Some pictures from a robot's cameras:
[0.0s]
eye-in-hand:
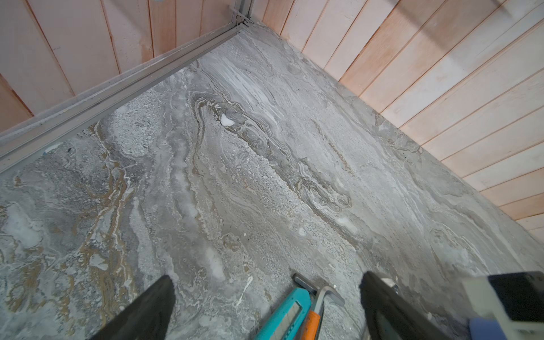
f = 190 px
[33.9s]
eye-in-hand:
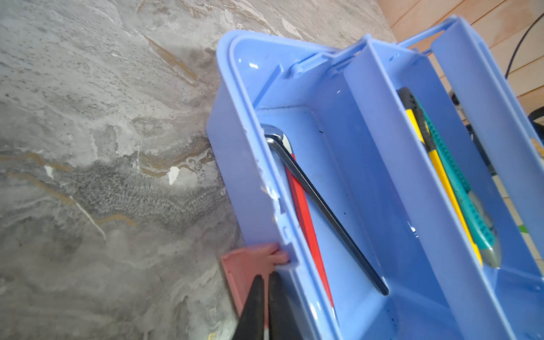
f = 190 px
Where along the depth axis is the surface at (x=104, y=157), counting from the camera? 12.1 cm.
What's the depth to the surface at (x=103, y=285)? 10.4 cm.
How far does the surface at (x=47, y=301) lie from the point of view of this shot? 9.3 cm.
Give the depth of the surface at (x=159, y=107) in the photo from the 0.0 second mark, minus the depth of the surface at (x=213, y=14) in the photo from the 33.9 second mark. 4.7 cm.
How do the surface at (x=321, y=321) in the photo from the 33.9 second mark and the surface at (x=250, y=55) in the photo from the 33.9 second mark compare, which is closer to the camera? The surface at (x=321, y=321) in the photo from the 33.9 second mark.
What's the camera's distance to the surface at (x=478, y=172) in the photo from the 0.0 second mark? 50.4 cm.
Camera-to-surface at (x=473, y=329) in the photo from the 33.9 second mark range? 11.8 cm.
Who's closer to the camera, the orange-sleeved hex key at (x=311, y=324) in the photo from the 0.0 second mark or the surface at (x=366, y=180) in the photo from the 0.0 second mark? The orange-sleeved hex key at (x=311, y=324) in the photo from the 0.0 second mark.
